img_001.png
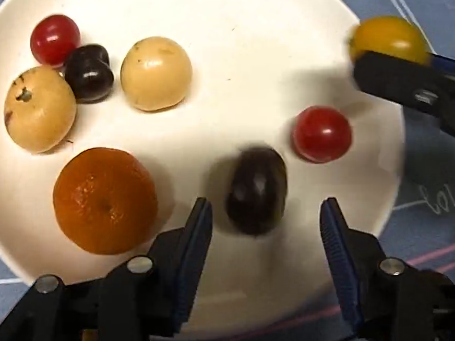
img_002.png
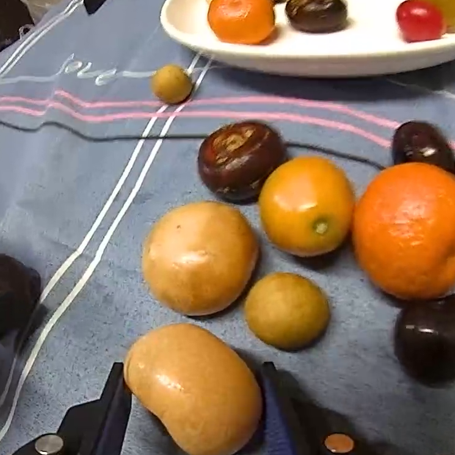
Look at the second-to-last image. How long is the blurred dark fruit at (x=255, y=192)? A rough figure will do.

0.04 m.

